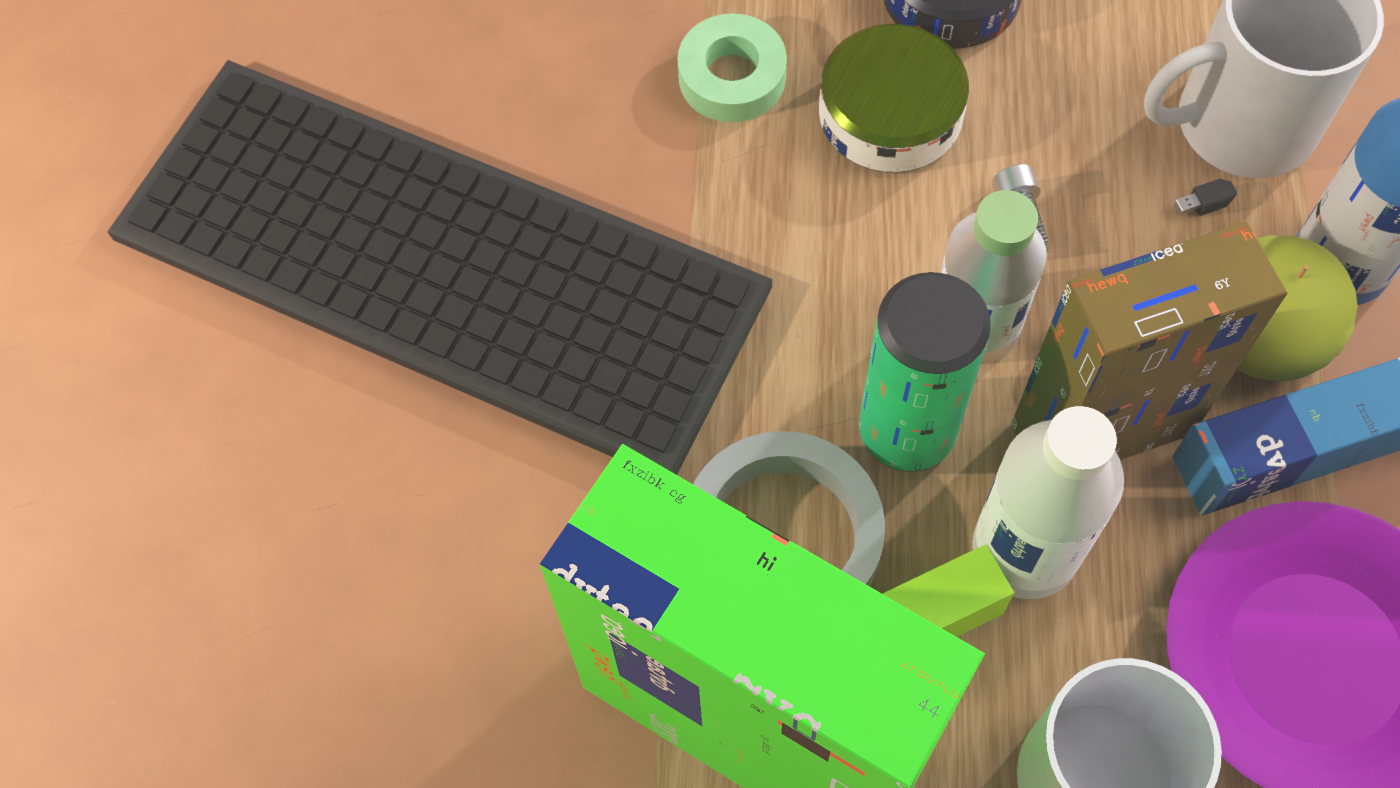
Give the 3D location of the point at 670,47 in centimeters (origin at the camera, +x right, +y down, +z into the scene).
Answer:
(-1.8, -21.0, 99.0)

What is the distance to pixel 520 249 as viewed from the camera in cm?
91.5

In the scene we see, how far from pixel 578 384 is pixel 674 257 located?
0.093m

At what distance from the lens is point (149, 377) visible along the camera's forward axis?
2.976 ft

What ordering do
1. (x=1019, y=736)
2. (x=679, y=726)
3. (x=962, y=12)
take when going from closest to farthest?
1. (x=679, y=726)
2. (x=1019, y=736)
3. (x=962, y=12)

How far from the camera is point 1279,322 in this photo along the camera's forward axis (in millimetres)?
834

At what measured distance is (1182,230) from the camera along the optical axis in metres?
0.931

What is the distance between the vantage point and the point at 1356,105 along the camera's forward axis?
37.91 inches

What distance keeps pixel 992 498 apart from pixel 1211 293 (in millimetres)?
143

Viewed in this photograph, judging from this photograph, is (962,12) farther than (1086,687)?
Yes

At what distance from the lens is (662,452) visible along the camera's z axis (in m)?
0.867

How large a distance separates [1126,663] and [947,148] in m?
0.338

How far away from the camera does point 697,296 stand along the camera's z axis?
0.901 m

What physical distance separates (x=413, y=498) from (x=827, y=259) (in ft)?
0.878

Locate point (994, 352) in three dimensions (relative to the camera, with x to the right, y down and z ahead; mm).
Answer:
(160, -23, 888)

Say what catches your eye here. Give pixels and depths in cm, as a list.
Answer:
- plate (1296, 644): 82.8 cm

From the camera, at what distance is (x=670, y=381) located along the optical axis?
0.880 metres

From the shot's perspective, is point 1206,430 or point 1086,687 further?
point 1206,430
